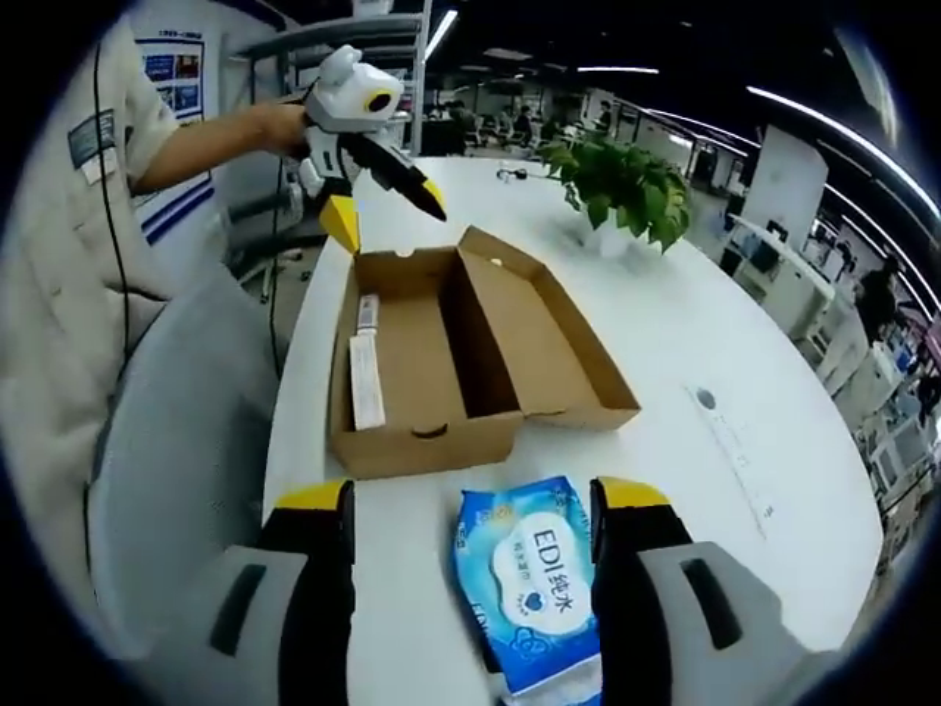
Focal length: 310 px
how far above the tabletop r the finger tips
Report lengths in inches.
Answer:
The tips are 6.4 inches up.
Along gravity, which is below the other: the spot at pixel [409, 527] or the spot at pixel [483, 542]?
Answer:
The spot at pixel [409, 527] is lower.
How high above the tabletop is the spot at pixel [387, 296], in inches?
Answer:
It's 0.7 inches up.
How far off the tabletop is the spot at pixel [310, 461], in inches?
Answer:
It's 0.0 inches up.
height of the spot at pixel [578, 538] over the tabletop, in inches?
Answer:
Its height is 1.4 inches.
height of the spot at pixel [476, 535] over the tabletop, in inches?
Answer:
Its height is 1.4 inches.
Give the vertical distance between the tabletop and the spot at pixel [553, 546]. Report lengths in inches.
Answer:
Its height is 1.5 inches.
